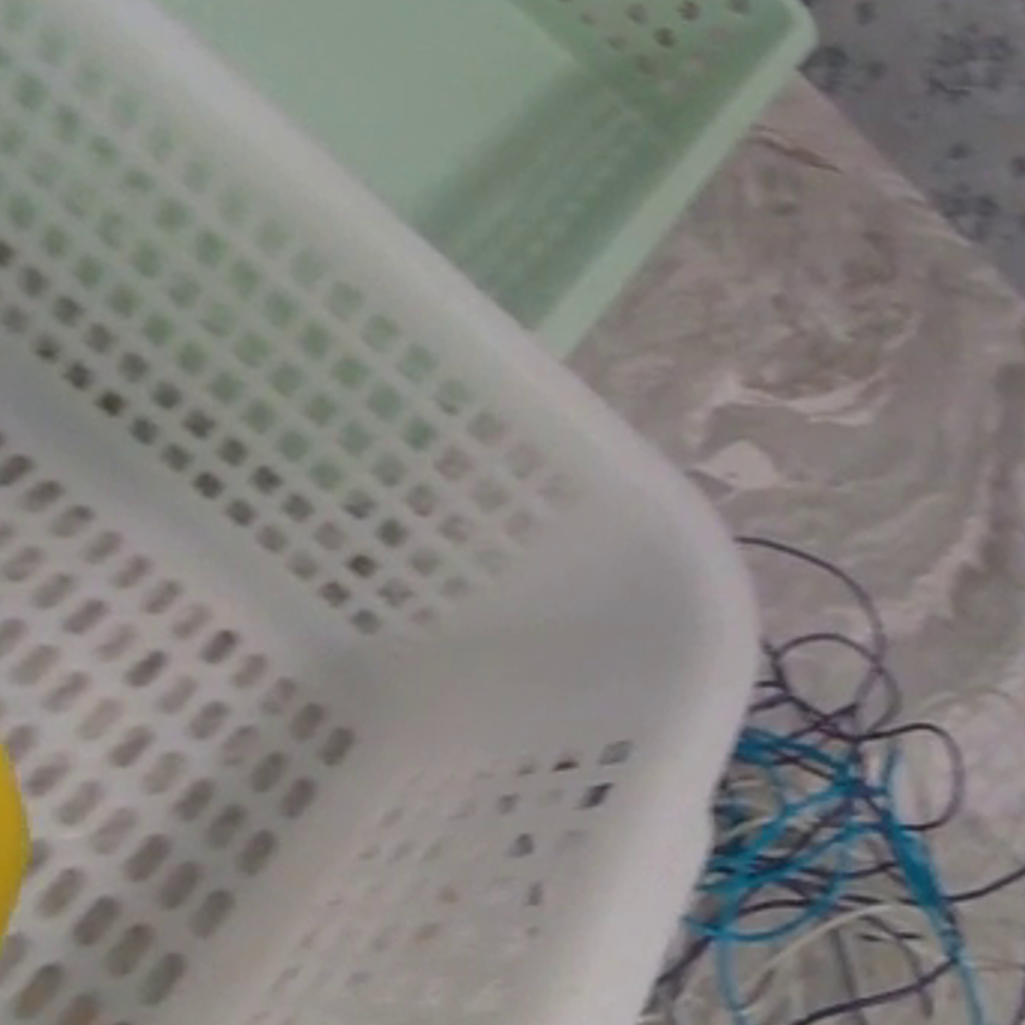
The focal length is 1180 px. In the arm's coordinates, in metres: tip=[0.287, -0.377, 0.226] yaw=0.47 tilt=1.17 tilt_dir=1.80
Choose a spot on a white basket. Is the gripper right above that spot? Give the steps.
White basket: pixel (40, 413)
Spot straight below the gripper: below the image
Error right in the image ≈ -0.050 m
Error up in the image ≈ 0.140 m
Image right, in the arm's axes = (cos(yaw), sin(yaw)) = (cos(0.47), sin(0.47)) = (0.892, 0.453)
Image up, in the arm's axes = (-sin(yaw), cos(yaw)) = (-0.453, 0.892)
Move = error right × image right + error up × image up = -0.050 × (0.892, 0.453) + 0.140 × (-0.453, 0.892) = (-0.108, 0.102) m
Goal = tip + move = (0.287, -0.377) + (-0.108, 0.102) = (0.179, -0.275) m
Distance to move = √((-0.108)² + 0.102²) = 0.149 m
Lined up (within 0.02 m)? 0.149 ≥ 0.02, so no
